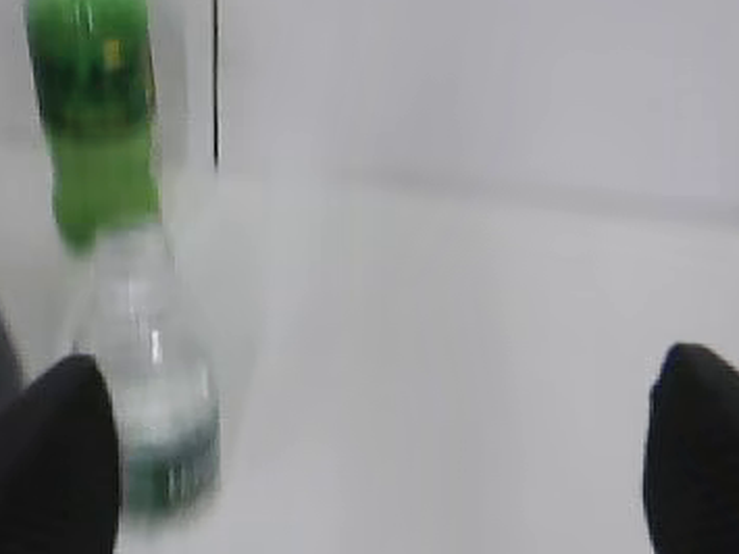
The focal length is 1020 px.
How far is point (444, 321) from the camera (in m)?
0.546
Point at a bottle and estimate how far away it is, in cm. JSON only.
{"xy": [88, 21], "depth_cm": 48.1}
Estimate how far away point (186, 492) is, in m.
0.430
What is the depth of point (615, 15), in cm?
57.4
